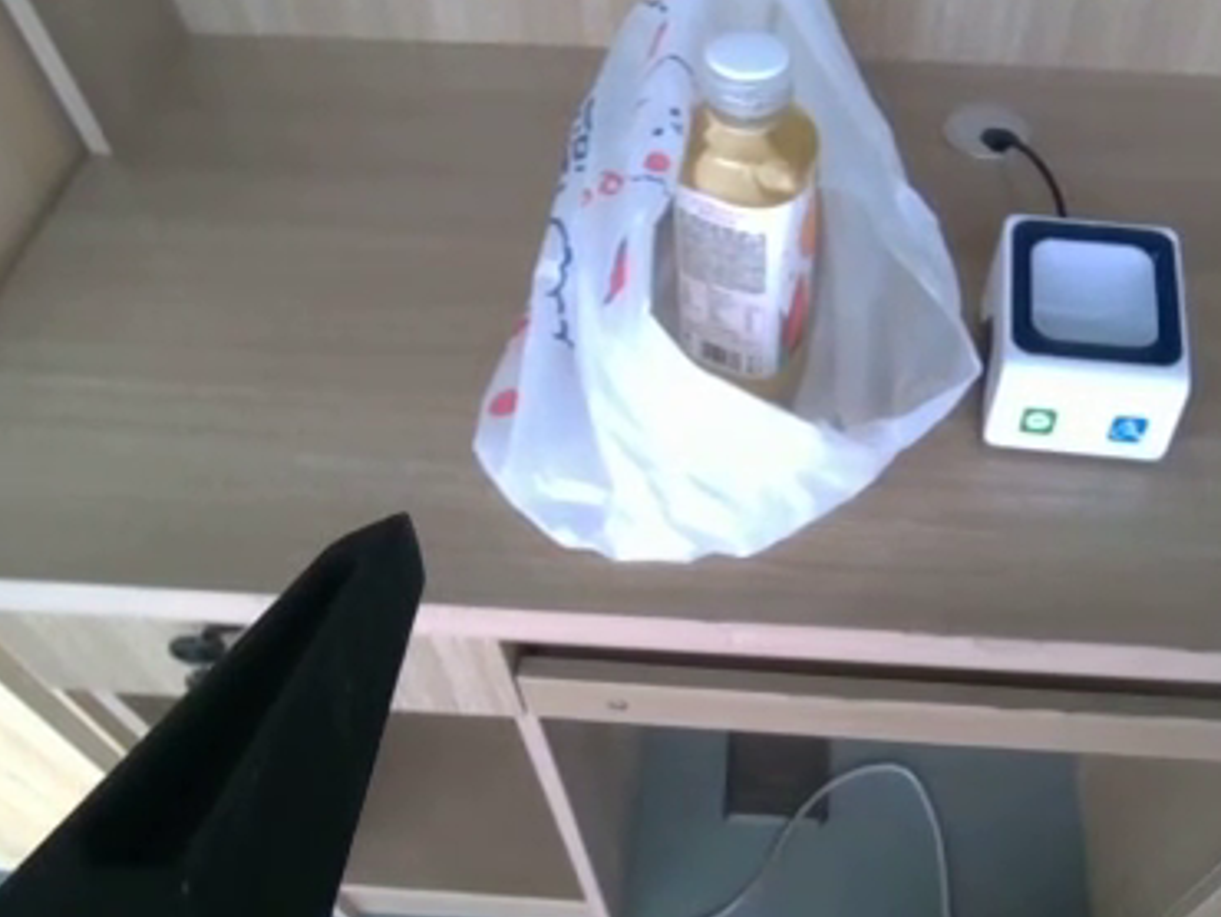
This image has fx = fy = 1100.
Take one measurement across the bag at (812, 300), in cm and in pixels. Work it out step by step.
Actual size ≈ 21.6 cm
Edges: (552, 217), (973, 352)
Size in the image = √((973 - 552)² + (352 - 217)²) = 442 px
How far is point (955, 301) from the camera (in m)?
0.55
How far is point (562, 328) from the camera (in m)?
0.53
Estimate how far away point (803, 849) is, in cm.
118.6
